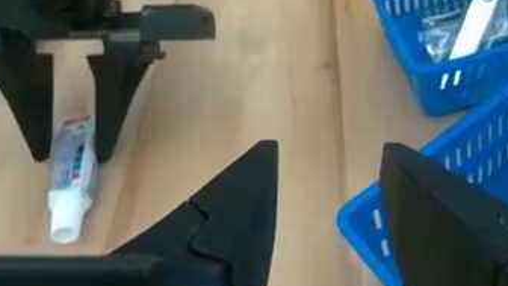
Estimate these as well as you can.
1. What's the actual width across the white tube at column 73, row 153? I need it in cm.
2.5 centimetres
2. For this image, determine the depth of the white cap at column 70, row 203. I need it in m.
0.276 metres
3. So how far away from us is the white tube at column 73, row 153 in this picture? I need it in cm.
30.4 centimetres
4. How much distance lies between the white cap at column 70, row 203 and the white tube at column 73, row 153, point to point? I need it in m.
0.038 metres
